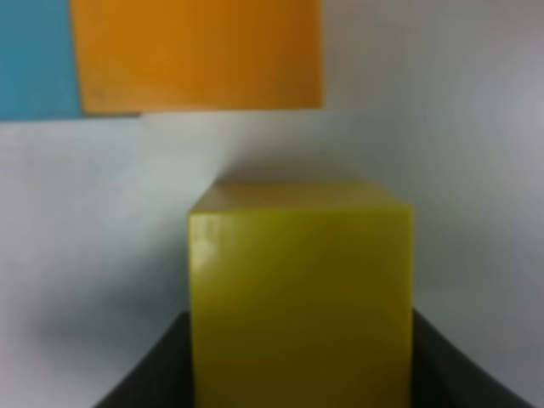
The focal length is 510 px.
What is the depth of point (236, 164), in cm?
12.2
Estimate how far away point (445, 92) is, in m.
0.118
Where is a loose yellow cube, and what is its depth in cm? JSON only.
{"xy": [301, 294], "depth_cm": 9.5}
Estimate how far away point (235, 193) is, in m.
0.111
